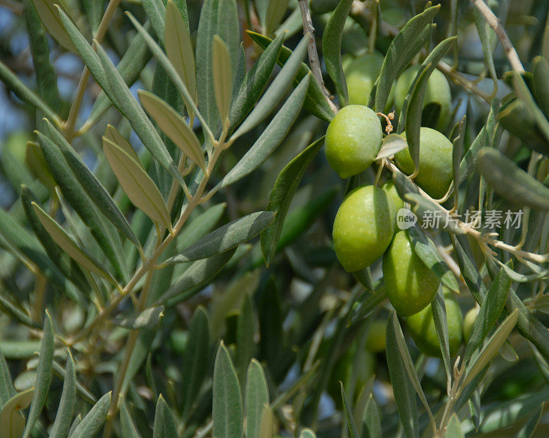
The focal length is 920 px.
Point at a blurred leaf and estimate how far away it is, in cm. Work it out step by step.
Position in the image: (92, 184)
Endpoints: (45, 121), (137, 246)
Size in pixels = √((137 - 45)² + (246 - 121)²) = 155 px
Actual size ≈ 4.3 cm
Depth = focal length · actual size / size in pixels = 920 · 4.3 / 155 = 25.5 cm
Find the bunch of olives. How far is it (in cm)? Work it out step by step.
Position in the image: (384, 200)
Endpoints: (370, 54), (423, 352)
Size in pixels = √((423 - 370)² + (352 - 54)²) = 303 px
Actual size ≈ 8.2 cm
Depth = focal length · actual size / size in pixels = 920 · 8.2 / 303 = 24.9 cm
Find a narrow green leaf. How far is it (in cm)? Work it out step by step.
Position in the image: (84, 206)
Endpoints: (37, 132), (127, 275)
Size in pixels = √((127 - 37)² + (275 - 132)²) = 169 px
Actual size ≈ 4.9 cm
Depth = focal length · actual size / size in pixels = 920 · 4.9 / 169 = 26.7 cm
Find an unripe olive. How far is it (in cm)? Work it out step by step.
Position in the image: (362, 227)
Endpoints: (351, 271), (372, 186)
Size in pixels = √((372 - 351)² + (271 - 186)²) = 88 px
Actual size ≈ 2.4 cm
Depth = focal length · actual size / size in pixels = 920 · 2.4 / 88 = 25.1 cm
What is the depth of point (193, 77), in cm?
24.6
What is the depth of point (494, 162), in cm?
21.3
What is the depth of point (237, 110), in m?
0.251
